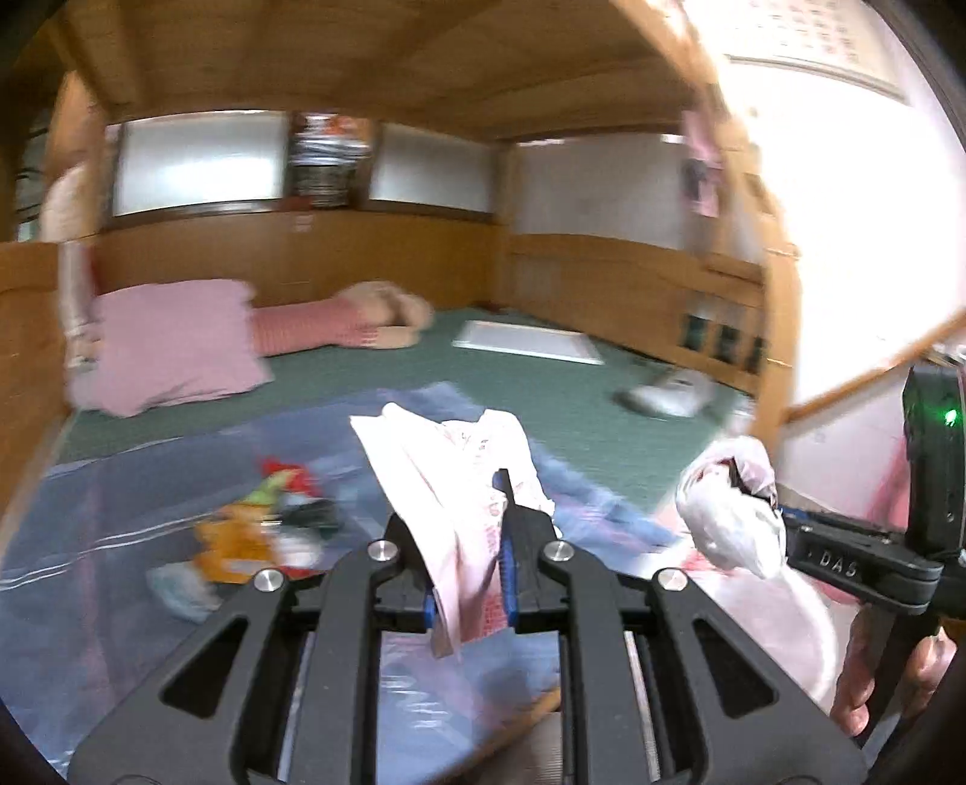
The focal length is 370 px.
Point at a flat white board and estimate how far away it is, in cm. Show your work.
Pixel: (526, 342)
Edges: (459, 332), (597, 349)
Size in pixels = √((597 - 459)² + (349 - 332)²) = 139 px
True size ≈ 53.8 cm
Distance from the camera = focal length · true size / size in pixels = 370 · 53.8 / 139 = 143.2 cm
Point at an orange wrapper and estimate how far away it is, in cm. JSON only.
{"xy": [236, 544], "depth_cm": 32.2}
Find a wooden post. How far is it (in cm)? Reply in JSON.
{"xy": [779, 339], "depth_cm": 61.9}
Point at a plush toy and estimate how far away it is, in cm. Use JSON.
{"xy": [387, 314], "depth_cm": 123.5}
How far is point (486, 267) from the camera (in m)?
1.914
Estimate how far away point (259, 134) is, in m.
1.040
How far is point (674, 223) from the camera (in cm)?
121.6
